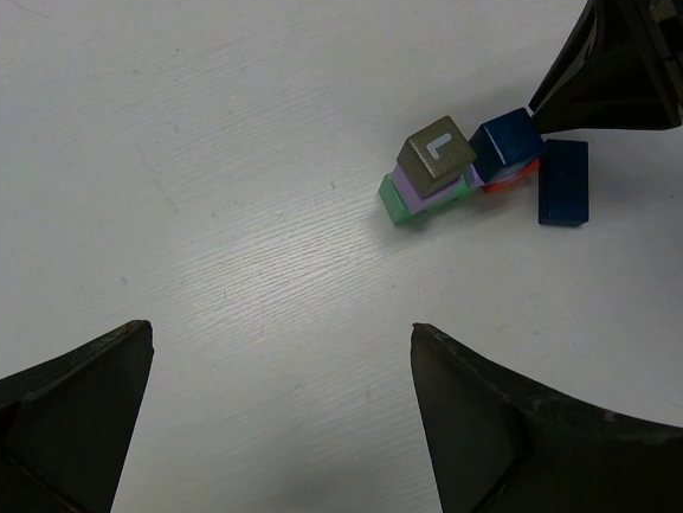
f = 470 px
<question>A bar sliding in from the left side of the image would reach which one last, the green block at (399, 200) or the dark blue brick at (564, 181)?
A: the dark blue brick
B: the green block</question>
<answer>A</answer>
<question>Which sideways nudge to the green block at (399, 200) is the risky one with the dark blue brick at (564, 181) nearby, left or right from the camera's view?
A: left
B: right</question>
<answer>B</answer>
